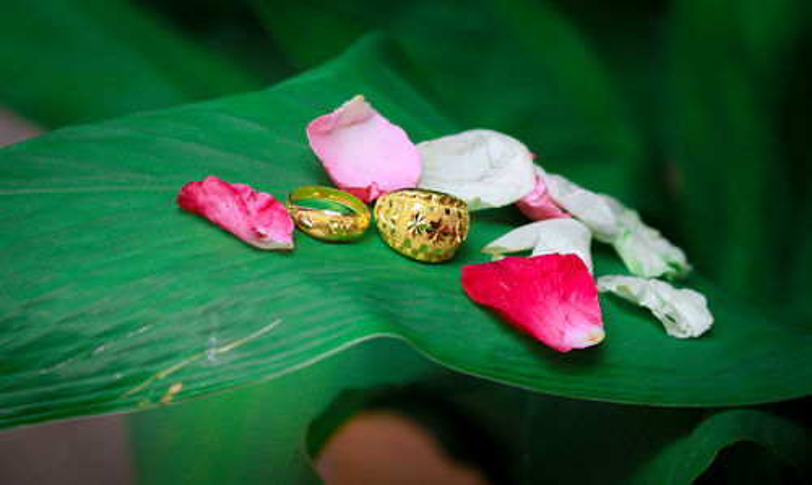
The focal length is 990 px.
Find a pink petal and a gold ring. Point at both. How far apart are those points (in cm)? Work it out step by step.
Pink petal: pixel (541, 297), depth ~ 20.6 cm
Gold ring: pixel (423, 223), depth ~ 21.2 cm
Difference in the image plane ~ 2.9 cm
Depth difference = 21.2 - 20.6 = 0.6 cm
Straight-line distance = sqrt(difference in the image plane**2 + depth difference**2) = sqrt(2.9**2 + 0.6**2) = 3.0 cm
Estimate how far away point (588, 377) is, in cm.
20.8
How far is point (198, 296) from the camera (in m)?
0.188
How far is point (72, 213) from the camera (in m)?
0.203
